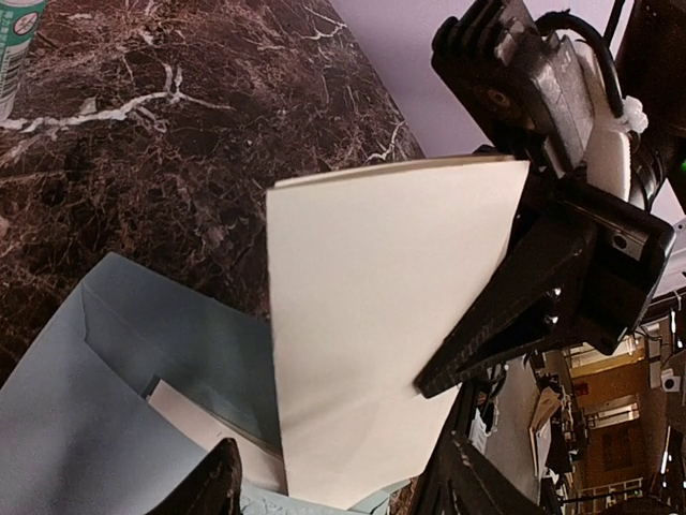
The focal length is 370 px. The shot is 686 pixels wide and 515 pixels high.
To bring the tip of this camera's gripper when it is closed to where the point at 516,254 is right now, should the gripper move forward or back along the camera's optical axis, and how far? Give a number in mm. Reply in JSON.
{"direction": "forward", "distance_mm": 20}

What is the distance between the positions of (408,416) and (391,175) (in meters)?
0.105

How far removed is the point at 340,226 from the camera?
0.254ft

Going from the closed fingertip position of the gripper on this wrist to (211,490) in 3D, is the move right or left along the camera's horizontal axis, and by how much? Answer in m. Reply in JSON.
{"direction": "left", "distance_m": 0.028}

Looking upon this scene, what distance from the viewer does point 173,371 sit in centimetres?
14.7

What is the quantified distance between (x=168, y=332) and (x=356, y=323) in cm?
9.8

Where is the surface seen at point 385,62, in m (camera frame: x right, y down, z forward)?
(0.084, -0.321, 0.541)

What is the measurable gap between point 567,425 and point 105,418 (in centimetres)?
401.1

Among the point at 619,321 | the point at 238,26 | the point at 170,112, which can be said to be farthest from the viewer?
the point at 238,26

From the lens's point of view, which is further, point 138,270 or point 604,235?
point 138,270

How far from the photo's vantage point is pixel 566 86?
0.076 m

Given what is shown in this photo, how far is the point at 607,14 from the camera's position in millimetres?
366

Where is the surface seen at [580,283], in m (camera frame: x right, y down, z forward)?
(0.087, 0.009, 0.110)

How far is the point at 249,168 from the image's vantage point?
0.222 m

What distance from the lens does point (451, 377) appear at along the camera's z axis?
12.2 centimetres

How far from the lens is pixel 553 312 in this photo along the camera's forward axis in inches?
4.59

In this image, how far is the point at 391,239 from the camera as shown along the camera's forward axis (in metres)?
0.086

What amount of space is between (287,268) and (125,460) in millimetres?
109

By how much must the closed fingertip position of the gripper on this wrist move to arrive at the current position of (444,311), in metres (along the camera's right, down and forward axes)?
(0.032, -0.038, 0.018)

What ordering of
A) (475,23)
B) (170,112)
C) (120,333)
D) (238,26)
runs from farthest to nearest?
1. (238,26)
2. (170,112)
3. (120,333)
4. (475,23)

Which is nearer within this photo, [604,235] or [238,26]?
[604,235]

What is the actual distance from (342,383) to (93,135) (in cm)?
15.5

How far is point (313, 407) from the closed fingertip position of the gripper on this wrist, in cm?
2.1

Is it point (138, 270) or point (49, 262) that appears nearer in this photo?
point (49, 262)

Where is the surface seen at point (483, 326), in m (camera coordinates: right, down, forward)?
(0.048, 0.022, 0.110)

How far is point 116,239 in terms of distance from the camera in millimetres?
141
